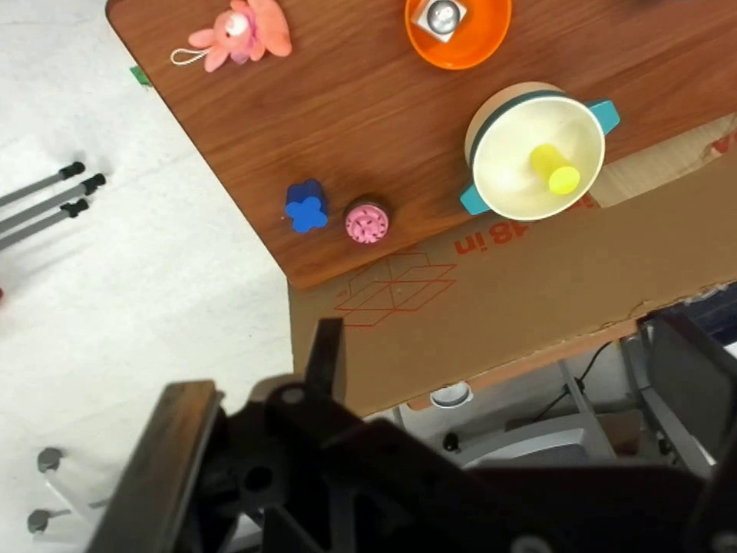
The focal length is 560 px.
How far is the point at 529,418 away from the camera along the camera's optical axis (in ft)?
5.877

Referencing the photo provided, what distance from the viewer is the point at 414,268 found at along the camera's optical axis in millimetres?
646

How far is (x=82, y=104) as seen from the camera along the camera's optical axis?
123.9cm

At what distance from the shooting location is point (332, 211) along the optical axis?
60.4cm

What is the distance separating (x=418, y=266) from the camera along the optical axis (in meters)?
0.645

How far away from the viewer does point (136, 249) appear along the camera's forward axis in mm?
1459

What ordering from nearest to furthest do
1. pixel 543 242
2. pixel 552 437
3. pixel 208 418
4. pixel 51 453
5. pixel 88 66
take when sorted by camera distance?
pixel 208 418 → pixel 543 242 → pixel 88 66 → pixel 552 437 → pixel 51 453

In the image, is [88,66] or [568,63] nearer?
[568,63]

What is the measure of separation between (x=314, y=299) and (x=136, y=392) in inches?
52.10

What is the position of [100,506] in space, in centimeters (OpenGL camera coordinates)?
(-96.6, -83.4, -209.5)

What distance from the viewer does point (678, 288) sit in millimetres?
493

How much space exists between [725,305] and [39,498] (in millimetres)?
2237

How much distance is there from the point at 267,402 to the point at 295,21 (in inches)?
17.75

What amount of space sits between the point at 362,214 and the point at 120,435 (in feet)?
5.493

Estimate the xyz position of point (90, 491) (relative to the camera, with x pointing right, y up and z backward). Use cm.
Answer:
(-98.7, -76.7, -206.1)

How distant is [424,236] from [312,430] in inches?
20.95

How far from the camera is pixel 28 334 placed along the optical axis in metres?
1.618

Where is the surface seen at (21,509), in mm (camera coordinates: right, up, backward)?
(-1249, -841, -2102)

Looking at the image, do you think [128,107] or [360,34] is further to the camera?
[128,107]

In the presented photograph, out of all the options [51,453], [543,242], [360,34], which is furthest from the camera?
[51,453]

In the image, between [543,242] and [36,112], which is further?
[36,112]

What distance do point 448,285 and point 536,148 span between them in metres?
0.168

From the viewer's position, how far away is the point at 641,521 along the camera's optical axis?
8.2 centimetres
